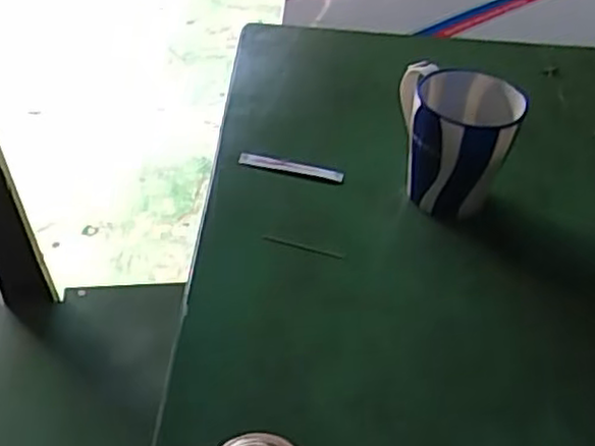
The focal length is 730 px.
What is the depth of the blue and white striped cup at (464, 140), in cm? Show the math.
Edges: (463, 69), (463, 219)
Physical span ≈ 12.2 cm
Apparent span = 219 - 69 = 150 px
Depth = focal length * physical span / apparent span = 730 * 12.2 / 150 = 59.4 cm
